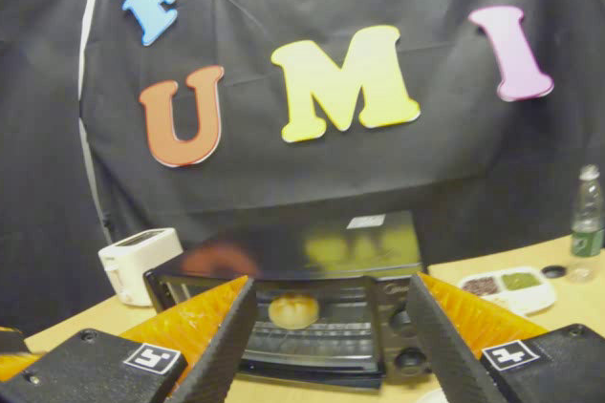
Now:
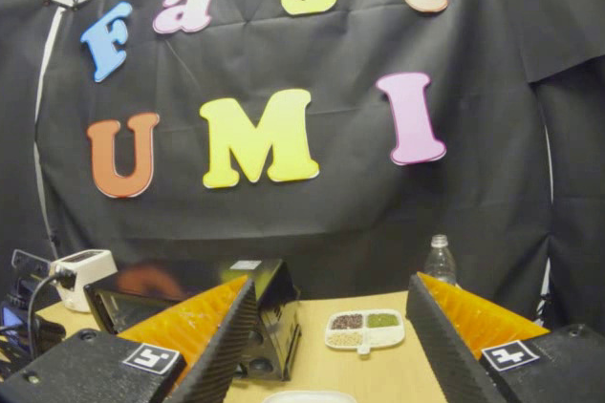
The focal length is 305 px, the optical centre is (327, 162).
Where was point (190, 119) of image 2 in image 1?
[261, 68]
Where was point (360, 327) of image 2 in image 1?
[498, 291]
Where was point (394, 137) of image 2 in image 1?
[498, 72]
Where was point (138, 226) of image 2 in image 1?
[205, 197]
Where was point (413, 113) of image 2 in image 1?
[514, 46]
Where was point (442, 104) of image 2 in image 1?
[538, 39]
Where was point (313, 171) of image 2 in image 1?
[414, 112]
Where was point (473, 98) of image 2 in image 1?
[564, 36]
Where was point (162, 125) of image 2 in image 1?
[227, 78]
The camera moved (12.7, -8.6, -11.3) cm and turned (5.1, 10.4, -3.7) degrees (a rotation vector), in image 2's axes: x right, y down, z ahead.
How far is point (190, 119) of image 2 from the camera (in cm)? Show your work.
Same point in image 1: (261, 68)
Lens distortion: too large to triangulate
Depth ~ 88.5 cm
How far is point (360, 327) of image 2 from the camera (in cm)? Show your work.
Same point in image 1: (498, 291)
Lens distortion: too large to triangulate
Depth ~ 54.7 cm
